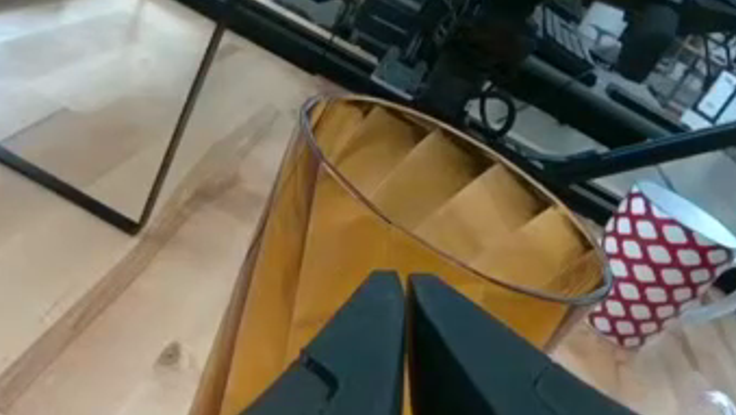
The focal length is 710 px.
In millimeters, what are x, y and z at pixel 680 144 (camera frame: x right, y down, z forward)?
(340, -69, 776)

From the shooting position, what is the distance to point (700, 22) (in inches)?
22.76

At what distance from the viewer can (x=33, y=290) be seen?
0.326m

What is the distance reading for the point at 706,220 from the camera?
555mm

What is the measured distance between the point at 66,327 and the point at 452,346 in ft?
0.931

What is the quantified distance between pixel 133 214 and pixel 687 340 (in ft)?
1.635

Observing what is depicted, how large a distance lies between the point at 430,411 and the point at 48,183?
36.1 cm

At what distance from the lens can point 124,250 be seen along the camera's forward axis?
1.251 ft

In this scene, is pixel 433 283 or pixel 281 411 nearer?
pixel 281 411

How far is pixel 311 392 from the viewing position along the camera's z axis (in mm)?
68

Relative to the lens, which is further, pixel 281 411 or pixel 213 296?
pixel 213 296

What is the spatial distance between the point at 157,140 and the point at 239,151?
65 millimetres

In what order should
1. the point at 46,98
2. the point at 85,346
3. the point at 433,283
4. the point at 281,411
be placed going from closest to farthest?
the point at 281,411 < the point at 433,283 < the point at 85,346 < the point at 46,98

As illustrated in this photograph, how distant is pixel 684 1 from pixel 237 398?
0.545 metres

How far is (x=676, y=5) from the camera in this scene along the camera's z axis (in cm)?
57.7

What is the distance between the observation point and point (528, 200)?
0.200 m

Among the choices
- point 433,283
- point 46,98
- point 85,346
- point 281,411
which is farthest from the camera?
point 46,98

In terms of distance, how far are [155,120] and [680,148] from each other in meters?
0.565

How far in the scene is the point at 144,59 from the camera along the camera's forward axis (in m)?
0.569

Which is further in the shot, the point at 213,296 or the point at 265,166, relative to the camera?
the point at 265,166

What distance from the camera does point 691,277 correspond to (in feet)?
1.795

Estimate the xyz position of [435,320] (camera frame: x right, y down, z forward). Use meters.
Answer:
(0.008, 0.014, 0.087)

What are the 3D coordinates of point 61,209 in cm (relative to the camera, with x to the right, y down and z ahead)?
(-17.0, 0.1, 38.2)
